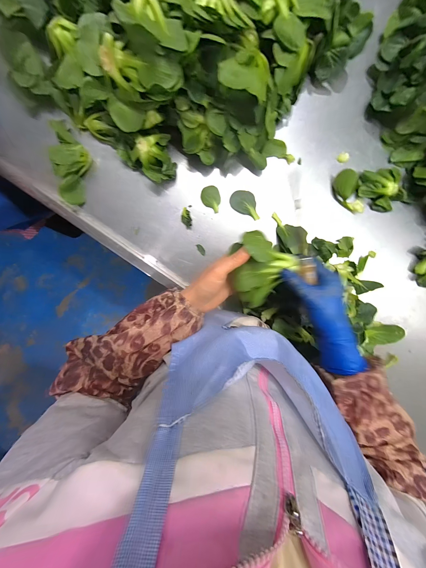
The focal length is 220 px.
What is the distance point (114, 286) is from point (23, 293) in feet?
1.633

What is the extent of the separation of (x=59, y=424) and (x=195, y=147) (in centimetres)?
42.3

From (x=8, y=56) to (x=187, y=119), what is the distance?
32.2cm

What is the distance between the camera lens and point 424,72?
34.7 centimetres

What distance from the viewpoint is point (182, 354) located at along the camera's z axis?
0.885 ft

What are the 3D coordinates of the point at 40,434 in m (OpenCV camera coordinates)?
(-0.171, 0.149, 0.218)

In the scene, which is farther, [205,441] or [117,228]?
[117,228]

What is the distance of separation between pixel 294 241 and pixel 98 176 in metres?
0.392

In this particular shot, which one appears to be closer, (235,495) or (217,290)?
(235,495)

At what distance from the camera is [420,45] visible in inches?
12.72

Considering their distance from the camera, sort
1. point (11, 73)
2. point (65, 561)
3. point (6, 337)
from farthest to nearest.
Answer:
point (6, 337) → point (11, 73) → point (65, 561)

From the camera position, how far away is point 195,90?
12.31 inches

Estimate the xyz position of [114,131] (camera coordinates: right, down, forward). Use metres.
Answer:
(-0.172, -0.266, 0.384)

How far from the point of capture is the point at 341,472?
177mm

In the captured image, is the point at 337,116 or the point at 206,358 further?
the point at 337,116

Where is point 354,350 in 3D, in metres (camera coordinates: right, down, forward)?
(0.195, 0.091, 0.301)

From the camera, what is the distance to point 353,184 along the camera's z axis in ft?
1.283

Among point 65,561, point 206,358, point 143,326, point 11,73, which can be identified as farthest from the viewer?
point 11,73

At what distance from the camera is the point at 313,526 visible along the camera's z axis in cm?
14.4

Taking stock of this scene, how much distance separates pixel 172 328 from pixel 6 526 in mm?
197

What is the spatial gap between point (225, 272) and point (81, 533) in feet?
0.811

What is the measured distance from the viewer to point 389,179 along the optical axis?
392 millimetres

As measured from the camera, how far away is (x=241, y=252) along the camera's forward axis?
0.937 feet
